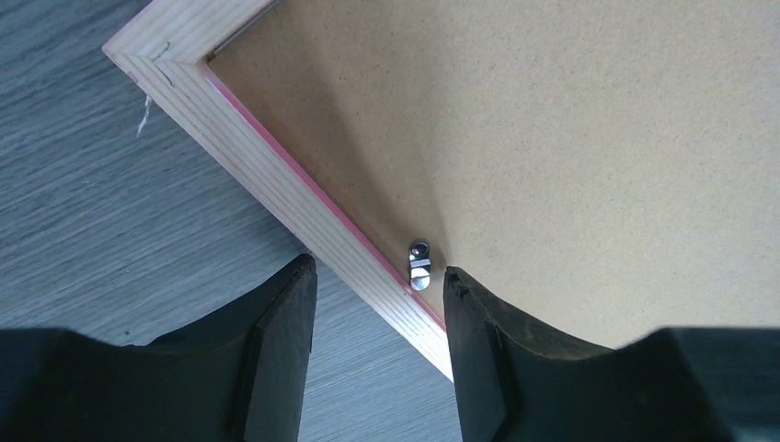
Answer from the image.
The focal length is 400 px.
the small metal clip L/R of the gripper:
right
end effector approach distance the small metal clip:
1.3 cm
